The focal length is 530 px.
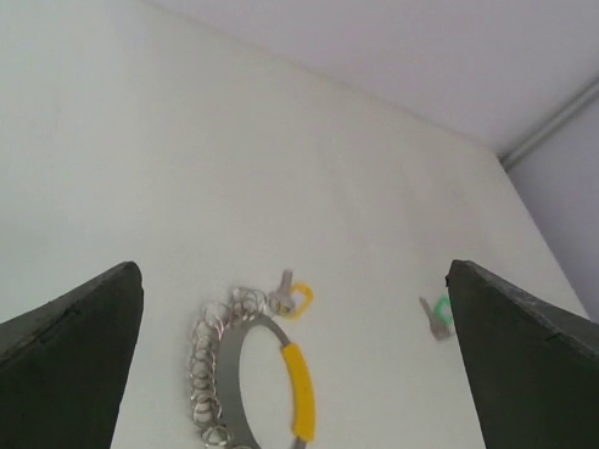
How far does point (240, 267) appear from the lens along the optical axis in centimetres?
47.4

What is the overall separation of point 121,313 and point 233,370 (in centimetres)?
28.8

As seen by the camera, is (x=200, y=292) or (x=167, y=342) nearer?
(x=167, y=342)

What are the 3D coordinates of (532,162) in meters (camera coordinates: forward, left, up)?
(1.014, -0.454, 0.121)

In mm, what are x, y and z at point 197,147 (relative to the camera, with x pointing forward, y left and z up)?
(538, 104, 79)

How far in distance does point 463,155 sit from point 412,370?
1.695 ft

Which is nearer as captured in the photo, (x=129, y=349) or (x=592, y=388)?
(x=592, y=388)

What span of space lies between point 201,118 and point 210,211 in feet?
0.419

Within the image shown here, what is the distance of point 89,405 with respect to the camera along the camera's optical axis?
4.40 inches

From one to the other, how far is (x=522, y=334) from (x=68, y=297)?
9.5 cm

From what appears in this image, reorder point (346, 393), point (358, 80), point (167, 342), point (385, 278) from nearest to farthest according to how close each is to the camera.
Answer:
point (167, 342) → point (346, 393) → point (385, 278) → point (358, 80)

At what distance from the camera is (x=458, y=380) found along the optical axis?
556 mm

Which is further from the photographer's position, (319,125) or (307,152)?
(319,125)

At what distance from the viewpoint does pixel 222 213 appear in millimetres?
502

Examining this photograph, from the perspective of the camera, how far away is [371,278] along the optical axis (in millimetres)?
571

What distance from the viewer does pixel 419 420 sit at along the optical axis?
0.488 m

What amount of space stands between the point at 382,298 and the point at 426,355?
73 mm

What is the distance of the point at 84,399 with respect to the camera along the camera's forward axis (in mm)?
110

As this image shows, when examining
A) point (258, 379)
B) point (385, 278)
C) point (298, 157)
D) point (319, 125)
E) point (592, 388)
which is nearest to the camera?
point (592, 388)

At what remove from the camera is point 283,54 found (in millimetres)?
744

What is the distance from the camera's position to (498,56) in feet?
2.726

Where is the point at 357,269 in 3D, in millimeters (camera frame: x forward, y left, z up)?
(567, -62, -48)

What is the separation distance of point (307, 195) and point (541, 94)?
575mm
